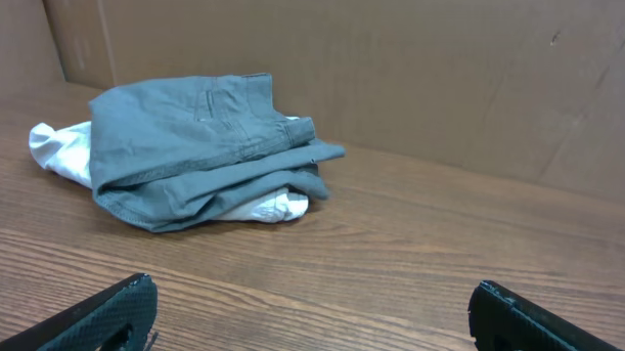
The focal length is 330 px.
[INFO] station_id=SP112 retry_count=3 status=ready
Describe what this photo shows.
A crumpled or folded blue-grey piece of fabric lies with some white fabric on a brown wood-grain surface. Plain brown panels stand behind it. The dark tips of a gripper show at the bottom corners.
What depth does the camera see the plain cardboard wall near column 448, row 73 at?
Approx. 20.9 inches.
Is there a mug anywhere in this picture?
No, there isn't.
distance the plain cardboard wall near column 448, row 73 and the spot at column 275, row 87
Approx. 11.4 inches.
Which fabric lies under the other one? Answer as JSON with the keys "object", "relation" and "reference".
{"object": "white fabric", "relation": "under", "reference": "blue-grey fabric"}
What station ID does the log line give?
The station ID is SP112.
